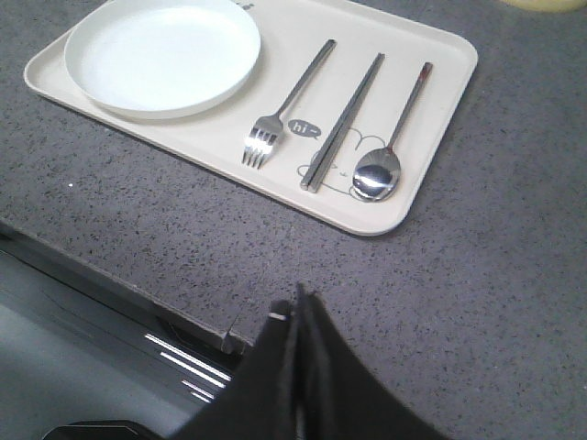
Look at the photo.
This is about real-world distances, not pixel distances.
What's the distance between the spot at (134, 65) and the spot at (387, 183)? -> Around 27.2cm, point to point.
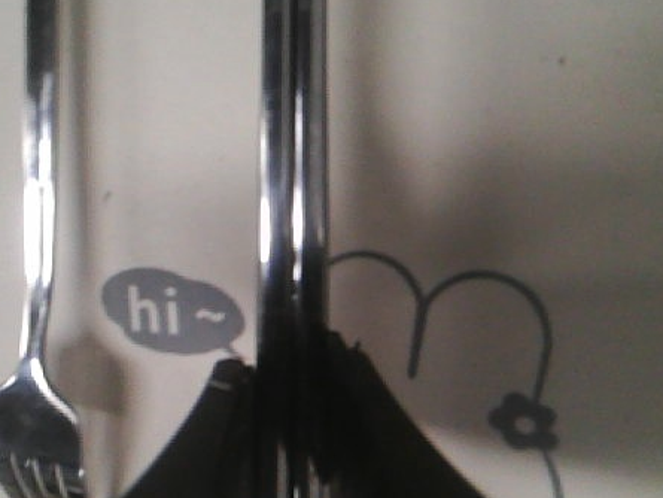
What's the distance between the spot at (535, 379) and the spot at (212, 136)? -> Around 7.5cm, point to point.
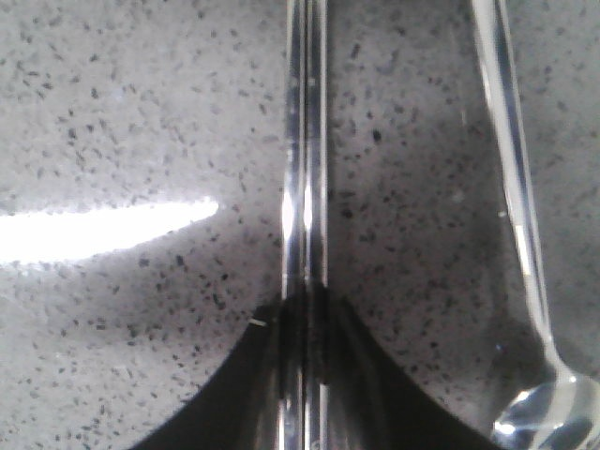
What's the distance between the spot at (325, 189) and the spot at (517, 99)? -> Around 5.2cm, point to point.
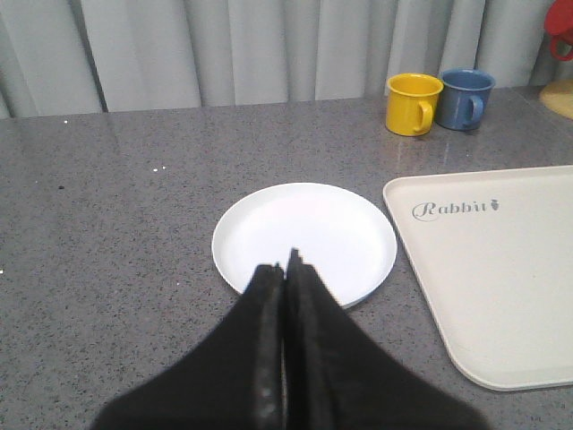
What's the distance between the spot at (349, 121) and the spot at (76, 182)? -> Around 39.7cm, point to point.
